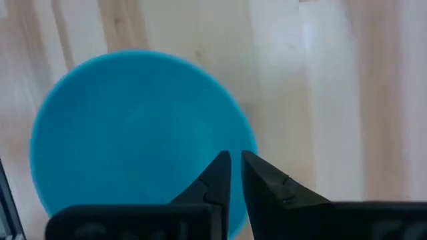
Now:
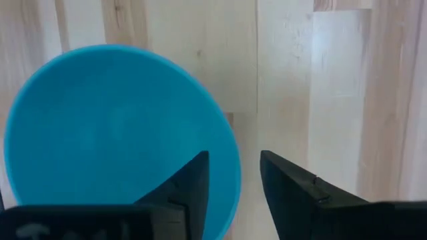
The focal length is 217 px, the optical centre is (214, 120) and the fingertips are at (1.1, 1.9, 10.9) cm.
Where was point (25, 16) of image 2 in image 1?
[29, 41]
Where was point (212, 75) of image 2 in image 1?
[215, 74]
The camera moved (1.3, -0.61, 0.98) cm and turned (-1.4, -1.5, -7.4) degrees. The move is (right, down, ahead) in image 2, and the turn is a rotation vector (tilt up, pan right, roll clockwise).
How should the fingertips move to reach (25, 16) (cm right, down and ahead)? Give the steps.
In image 1: (29, 41)
Lens distortion: small
With the camera's turn undone = (29, 41) rotated by (1.4, 1.5, 7.4) degrees = (49, 14)
Disparity in x = 49 - 25 = 24 px
Pixels from centre = 49 - 214 = -165 px
Depth = (focal length * move right - pixels from centre * move ahead) / disparity = (217 * 1.3 - (-165) * 0.98) / 24 = (282.1 - (-161.7)) / 24 = 443.8 / 24 = 18.5 cm
Right of the camera ~ -16.3 cm
Down from the camera ~ -9.0 cm
From the fingertips = (right, down, depth) - fingertips = (-16.3, -9.0, 18.5) - (1.1, 1.9, 10.9) = (-17.4, -10.9, 7.6) cm
Between the fingers? no
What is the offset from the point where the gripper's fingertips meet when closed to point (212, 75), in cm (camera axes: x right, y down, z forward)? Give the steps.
In image 1: (215, 74)
Lens distortion: small
With the camera's turn undone = (215, 74) rotated by (1.4, 1.5, 7.4) degrees = (227, 69)
Disparity in x = 227 - 212 = 15 px
Pixels from centre = 227 - 214 = 13 px
Depth = (focal length * move right - pixels from centre * move ahead) / disparity = (217 * 1.3 - 13 * 0.98) / 15 = (282.1 - 12.74) / 15 = 269.36 / 15 = 18.0 cm
Right of the camera = (x - centre x) * depth / focal length = (212 - 214) * 18.0 / 217 = -0.2 cm
Down from the camera = (y - centre y) * depth / focal length = (75 - 120) * 18.0 / 217 = -3.7 cm
From the fingertips = (right, down, depth) - fingertips = (-0.2, -3.7, 18.0) - (1.1, 1.9, 10.9) = (-1.3, -5.6, 7.1) cm
Between the fingers? no
